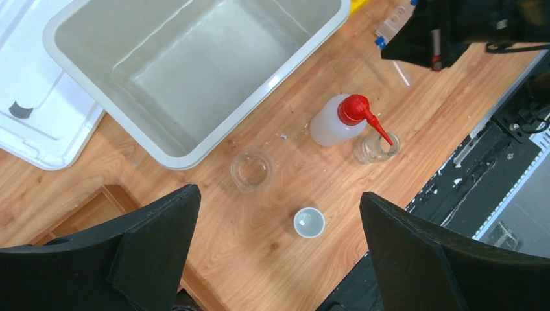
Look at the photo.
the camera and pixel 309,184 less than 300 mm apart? nope
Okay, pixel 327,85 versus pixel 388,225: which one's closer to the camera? pixel 388,225
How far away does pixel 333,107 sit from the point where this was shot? 349 mm
